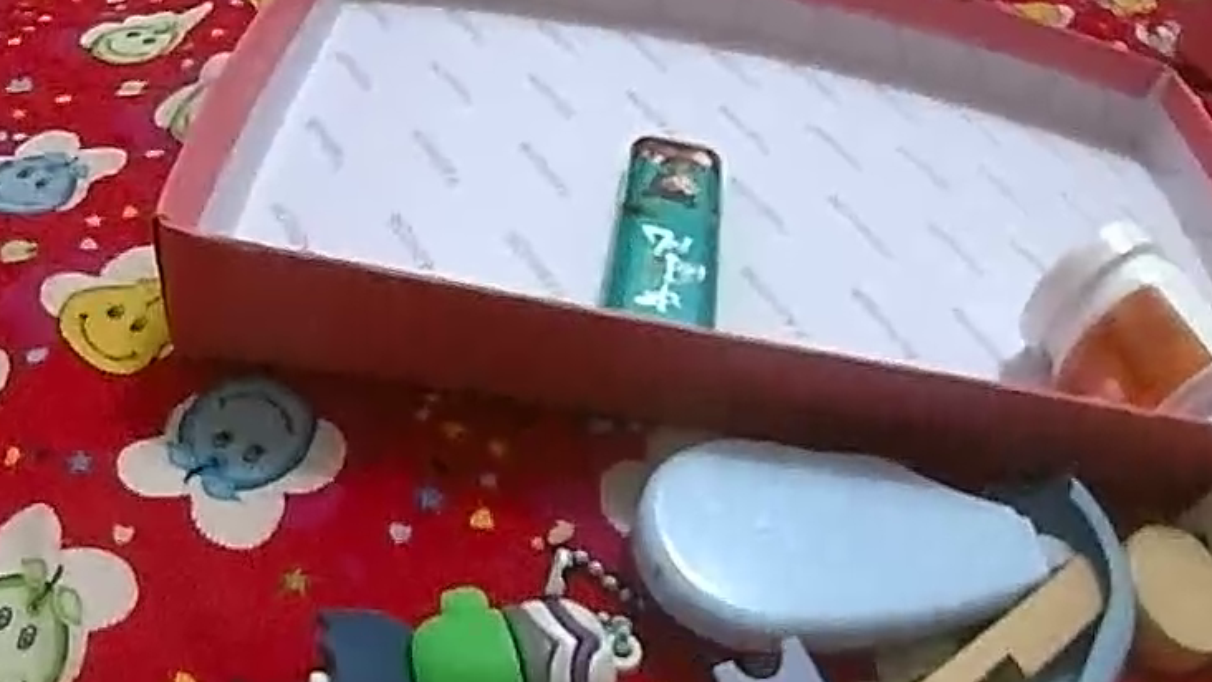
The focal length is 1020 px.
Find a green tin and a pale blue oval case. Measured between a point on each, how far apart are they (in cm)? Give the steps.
Green tin: at (671, 234), depth ≈ 21.4 cm
Pale blue oval case: at (817, 557), depth ≈ 16.4 cm
Offset across the image ≈ 6.8 cm
Depth offset = 21.4 − 16.4 = 5.0 cm
Straight-line distance = √(offset across the image² + depth offset²) = √(6.8² + 5.0²) = 8.4 cm
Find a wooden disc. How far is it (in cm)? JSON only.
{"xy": [1181, 606], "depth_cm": 17.2}
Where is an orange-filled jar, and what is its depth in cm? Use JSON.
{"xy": [1139, 325], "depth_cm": 18.5}
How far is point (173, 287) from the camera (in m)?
0.178
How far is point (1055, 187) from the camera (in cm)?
27.5
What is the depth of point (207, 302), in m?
0.180
